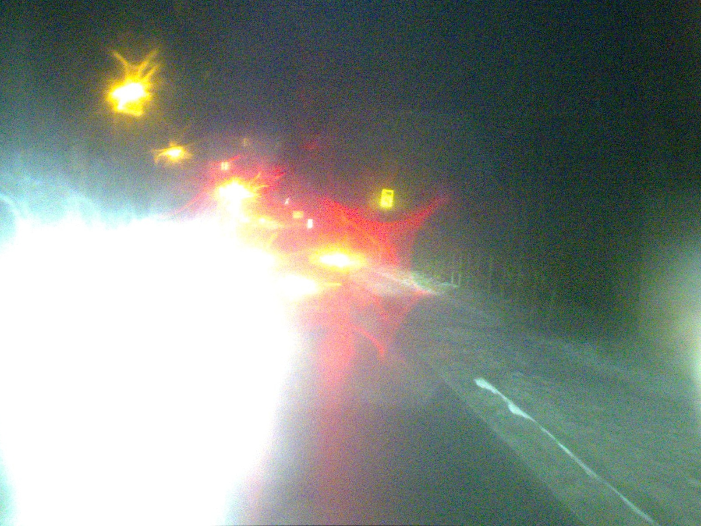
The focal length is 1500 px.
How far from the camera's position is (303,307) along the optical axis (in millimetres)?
24313

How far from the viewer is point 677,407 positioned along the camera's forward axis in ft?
41.2

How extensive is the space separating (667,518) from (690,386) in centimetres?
594

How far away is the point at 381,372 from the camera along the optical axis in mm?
16412

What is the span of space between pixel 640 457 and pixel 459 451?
1437 mm

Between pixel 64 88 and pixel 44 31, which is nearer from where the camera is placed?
pixel 44 31

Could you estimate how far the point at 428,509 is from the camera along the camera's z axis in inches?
330

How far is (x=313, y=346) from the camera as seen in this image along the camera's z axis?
79.9 ft

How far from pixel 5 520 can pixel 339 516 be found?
5.89ft

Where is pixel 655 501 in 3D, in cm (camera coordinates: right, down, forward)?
(164, 128, 812)

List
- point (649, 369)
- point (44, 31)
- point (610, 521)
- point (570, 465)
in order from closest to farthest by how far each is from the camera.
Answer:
point (610, 521)
point (570, 465)
point (649, 369)
point (44, 31)

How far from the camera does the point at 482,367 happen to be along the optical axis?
1662cm

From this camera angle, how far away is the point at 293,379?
2434cm

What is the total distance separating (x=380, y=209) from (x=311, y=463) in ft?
151

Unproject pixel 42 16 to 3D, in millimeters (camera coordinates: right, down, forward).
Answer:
(-8017, -6369, 38984)

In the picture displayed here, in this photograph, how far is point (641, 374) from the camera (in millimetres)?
15563

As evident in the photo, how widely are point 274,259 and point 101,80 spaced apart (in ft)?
80.8

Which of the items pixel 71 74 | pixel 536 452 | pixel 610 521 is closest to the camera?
pixel 610 521

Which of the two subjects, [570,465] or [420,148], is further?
[420,148]

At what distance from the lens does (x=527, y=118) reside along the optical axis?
46005mm

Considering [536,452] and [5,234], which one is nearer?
[536,452]

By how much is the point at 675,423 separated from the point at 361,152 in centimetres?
4457

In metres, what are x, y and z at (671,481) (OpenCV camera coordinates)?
(1.85, 1.25, 8.69)
